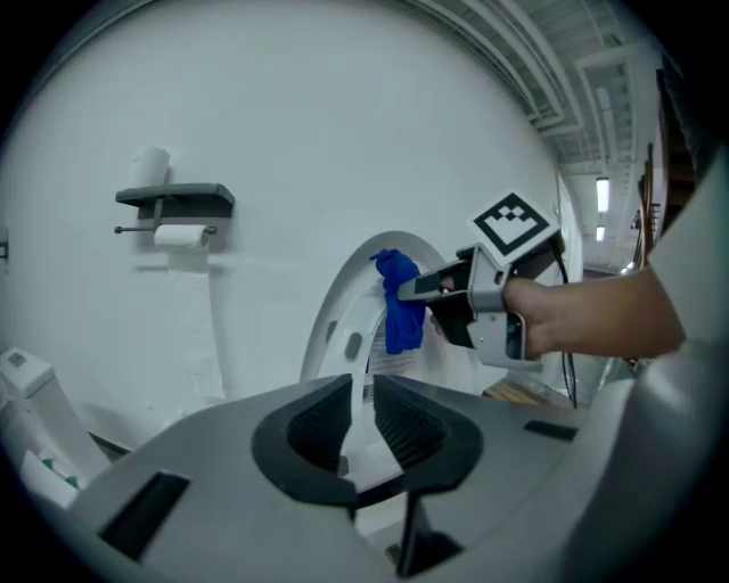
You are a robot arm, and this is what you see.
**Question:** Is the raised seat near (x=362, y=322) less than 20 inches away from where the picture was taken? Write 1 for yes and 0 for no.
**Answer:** 1

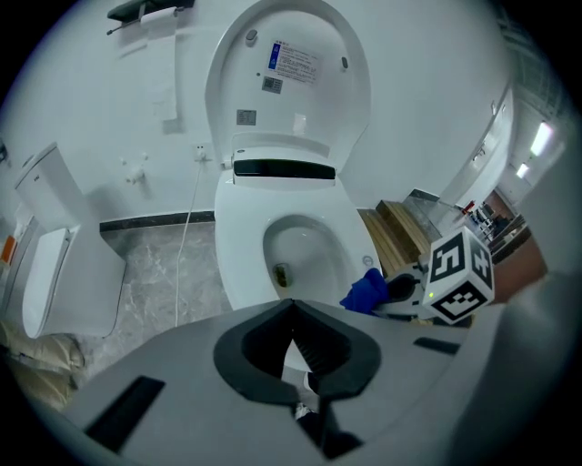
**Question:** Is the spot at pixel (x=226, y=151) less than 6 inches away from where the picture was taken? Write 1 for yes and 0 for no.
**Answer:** 0

